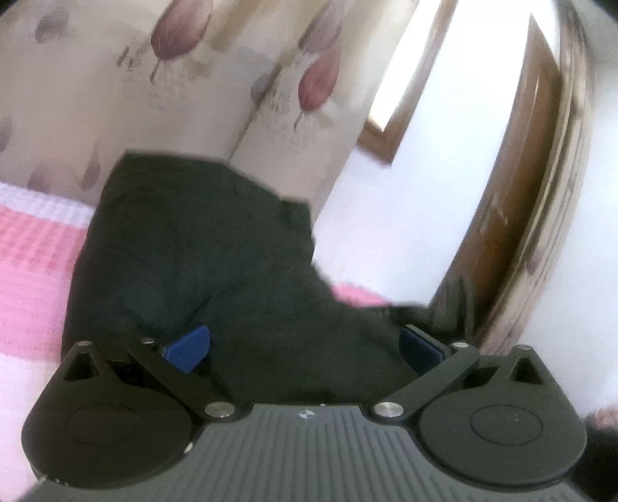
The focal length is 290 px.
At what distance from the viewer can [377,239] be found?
76.2 cm

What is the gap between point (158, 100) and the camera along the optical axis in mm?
374

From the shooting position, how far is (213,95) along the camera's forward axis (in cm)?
42.8

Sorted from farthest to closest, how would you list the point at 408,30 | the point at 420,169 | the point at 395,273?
the point at 395,273 → the point at 420,169 → the point at 408,30

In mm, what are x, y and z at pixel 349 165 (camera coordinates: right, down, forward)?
(100, -214, 632)

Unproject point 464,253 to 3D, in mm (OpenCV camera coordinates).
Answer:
(593, -18, 969)

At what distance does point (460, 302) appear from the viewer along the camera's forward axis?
27.9 centimetres

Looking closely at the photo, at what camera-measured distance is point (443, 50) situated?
1.907 feet

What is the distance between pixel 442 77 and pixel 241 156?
61.0 centimetres

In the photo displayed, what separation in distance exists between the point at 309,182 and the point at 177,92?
321 mm

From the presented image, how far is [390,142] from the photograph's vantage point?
0.64 metres

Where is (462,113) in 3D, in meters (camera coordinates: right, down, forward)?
(0.478, -0.443, 0.705)

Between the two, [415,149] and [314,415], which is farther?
[415,149]

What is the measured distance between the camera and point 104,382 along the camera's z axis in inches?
2.40

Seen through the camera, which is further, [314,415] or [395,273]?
[395,273]

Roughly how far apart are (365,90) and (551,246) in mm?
1213

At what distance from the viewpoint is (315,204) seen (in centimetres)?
62.5

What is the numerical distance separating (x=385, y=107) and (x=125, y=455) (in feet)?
2.38

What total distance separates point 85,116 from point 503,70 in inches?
48.55

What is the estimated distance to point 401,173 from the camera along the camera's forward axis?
0.70 meters

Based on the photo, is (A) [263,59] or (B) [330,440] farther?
(A) [263,59]

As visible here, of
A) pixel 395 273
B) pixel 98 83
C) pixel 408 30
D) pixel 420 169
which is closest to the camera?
pixel 98 83

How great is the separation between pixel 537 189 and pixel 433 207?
0.83 metres
